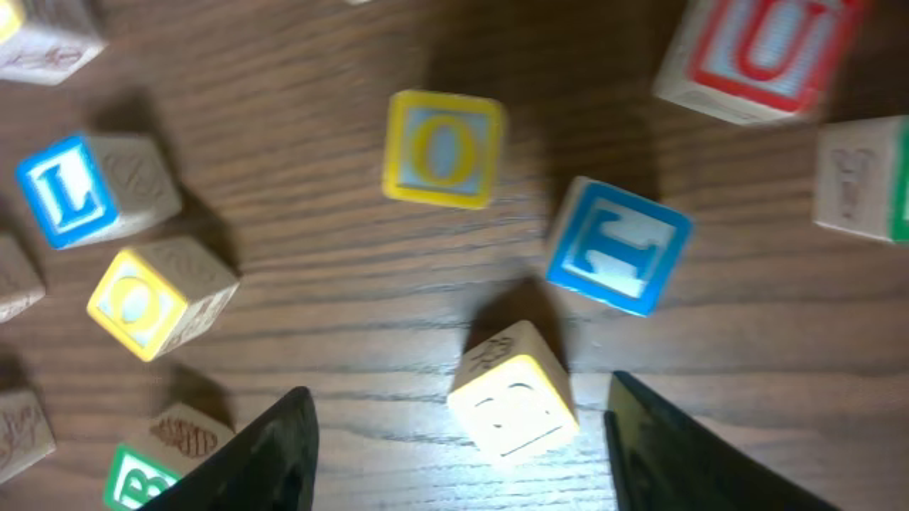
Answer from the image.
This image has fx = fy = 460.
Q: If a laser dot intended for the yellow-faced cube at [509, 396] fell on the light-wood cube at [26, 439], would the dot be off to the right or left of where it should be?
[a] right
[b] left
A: b
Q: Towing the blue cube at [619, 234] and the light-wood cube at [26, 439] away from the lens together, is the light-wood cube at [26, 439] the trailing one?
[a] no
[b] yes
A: a
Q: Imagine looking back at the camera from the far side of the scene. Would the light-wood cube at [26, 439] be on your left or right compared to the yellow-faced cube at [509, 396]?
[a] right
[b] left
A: a
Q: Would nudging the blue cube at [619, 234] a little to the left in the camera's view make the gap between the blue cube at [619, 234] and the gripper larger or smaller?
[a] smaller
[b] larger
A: a
